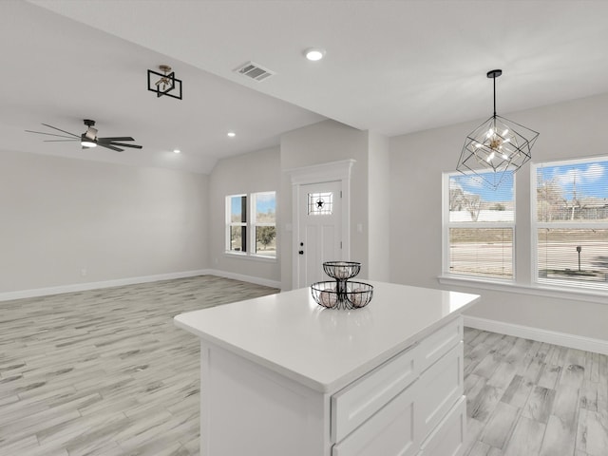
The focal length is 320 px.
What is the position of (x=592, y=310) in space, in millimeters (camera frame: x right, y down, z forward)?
(2955, 842, 3305)

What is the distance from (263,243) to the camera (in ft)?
23.2

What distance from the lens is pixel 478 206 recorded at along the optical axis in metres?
4.12

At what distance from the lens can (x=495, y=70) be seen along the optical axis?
2754 mm

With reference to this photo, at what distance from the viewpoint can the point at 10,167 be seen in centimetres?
557

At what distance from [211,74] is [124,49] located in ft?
2.54

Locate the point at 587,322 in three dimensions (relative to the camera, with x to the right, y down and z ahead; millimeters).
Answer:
(2927, 976, 3328)

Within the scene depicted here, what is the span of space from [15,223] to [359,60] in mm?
6370

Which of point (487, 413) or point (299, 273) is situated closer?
point (487, 413)

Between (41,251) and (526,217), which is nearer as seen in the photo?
(526,217)

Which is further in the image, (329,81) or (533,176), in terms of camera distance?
(533,176)

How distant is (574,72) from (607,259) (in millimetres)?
1911

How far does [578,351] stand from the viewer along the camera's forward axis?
3.32 m

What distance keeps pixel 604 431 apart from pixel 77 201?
7807mm

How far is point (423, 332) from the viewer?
1.30 m

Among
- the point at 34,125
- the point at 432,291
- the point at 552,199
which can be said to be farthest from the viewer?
the point at 34,125

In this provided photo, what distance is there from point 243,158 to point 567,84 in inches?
223

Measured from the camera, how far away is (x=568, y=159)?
342 cm

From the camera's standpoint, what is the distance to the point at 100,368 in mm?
2920

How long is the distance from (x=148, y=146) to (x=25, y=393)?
4936 millimetres

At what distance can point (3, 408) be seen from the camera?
2279 millimetres

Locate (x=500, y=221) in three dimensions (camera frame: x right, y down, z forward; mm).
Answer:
(2394, -75, 3936)

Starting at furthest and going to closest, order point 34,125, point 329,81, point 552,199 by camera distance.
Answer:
point 34,125 > point 552,199 > point 329,81
